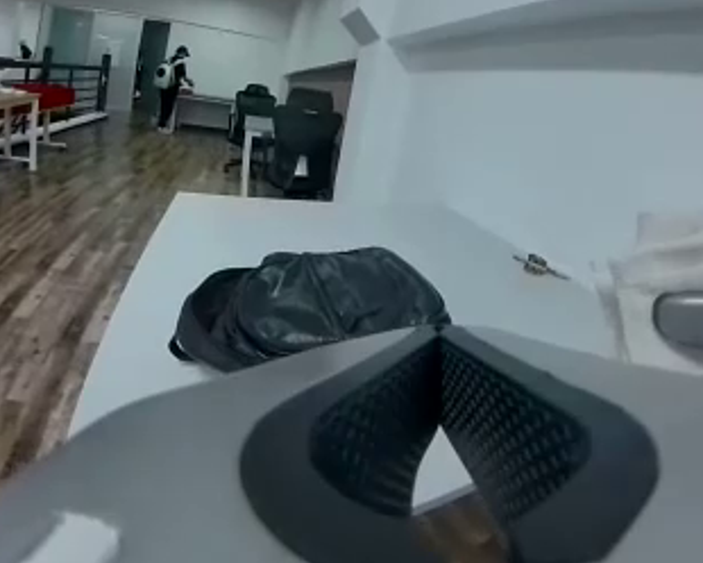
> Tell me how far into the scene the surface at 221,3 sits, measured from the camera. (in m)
4.328 m
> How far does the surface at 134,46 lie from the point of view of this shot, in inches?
178.1 in
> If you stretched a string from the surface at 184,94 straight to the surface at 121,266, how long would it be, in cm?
428.4 cm
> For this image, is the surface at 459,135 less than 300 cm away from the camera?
Yes
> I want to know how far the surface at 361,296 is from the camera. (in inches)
20.2 in
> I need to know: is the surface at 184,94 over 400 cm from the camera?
Yes
